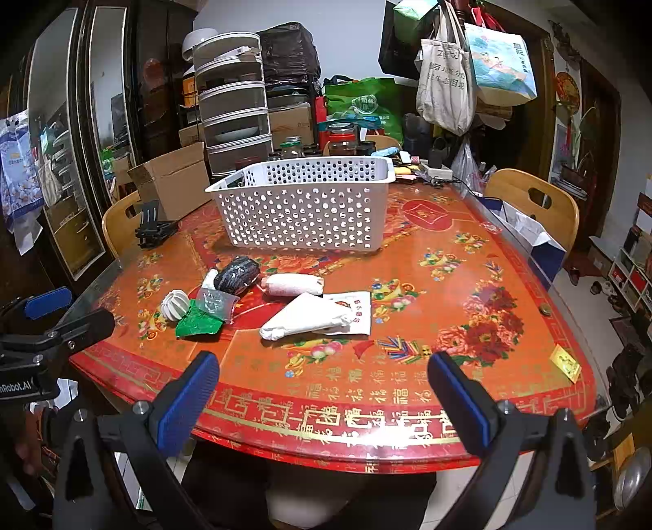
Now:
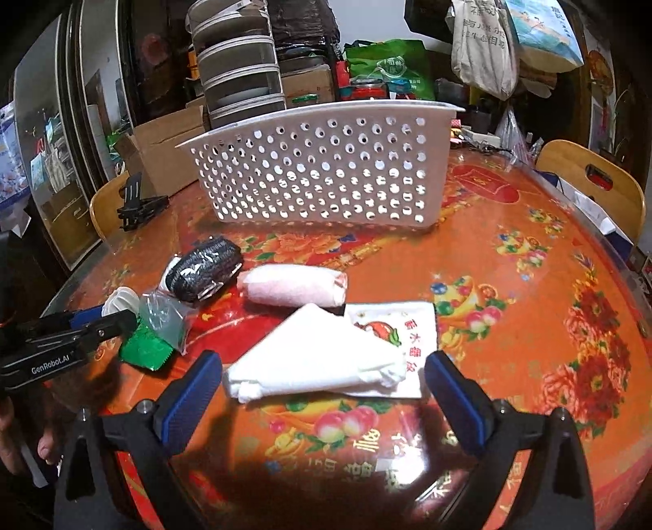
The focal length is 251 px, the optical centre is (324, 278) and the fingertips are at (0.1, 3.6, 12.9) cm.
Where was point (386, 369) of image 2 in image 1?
[343, 316]
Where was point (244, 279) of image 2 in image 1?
[266, 281]
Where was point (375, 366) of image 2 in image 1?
[339, 315]
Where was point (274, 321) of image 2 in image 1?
[284, 303]
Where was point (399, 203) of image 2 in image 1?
[354, 237]
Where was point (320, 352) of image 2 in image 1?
[312, 311]
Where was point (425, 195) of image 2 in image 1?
[370, 232]
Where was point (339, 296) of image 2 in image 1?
[320, 289]
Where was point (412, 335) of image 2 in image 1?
[357, 306]
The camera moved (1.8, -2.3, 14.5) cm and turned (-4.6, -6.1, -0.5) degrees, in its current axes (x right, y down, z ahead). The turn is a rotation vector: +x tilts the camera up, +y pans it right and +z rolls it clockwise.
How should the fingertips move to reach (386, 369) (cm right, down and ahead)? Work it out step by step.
Match in image 1: (343, 316)
Lens distortion: small
With the camera's turn undone = (343, 316) rotated by (4.6, 6.1, 0.5) degrees = (370, 296)
Parallax in y = 296 − 369 = -73 px
Pixels from centre = 296 − 278 = 18 px
Depth = (focal length × move down − pixels from centre × move ahead) / parallax = (251 × (-2.3) − 18 × 14.5) / (-73) = (-577.3 − 261) / (-73) = -838.3 / (-73) = 11.5 cm
Right of the camera ≈ 3.1 cm
Down from the camera ≈ 4.5 cm
From the fingertips = (right, down, depth) − fingertips = (3.1, 4.5, 11.5) − (0.1, 3.6, 12.9) = (3.0, 0.9, -1.4) cm
Between the fingers? maybe
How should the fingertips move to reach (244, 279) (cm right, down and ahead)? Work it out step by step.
Match in image 1: (266, 281)
Lens distortion: small
With the camera's turn undone = (266, 281) rotated by (4.6, 6.1, 0.5) degrees = (294, 261)
Parallax in x = 294 − 244 = 50 px
Pixels from centre = 294 − 324 = -30 px
Depth = (focal length × move right − pixels from centre × move ahead) / parallax = (251 × 1.8 − (-30) × 14.5) / 50 = (451.8 − (-435)) / 50 = 886.8 / 50 = 17.7 cm
Right of the camera ≈ -5.8 cm
Down from the camera ≈ 0.1 cm
From the fingertips = (right, down, depth) − fingertips = (-5.8, 0.1, 17.7) − (0.1, 3.6, 12.9) = (-5.9, -3.5, 4.8) cm
Between the fingers? no
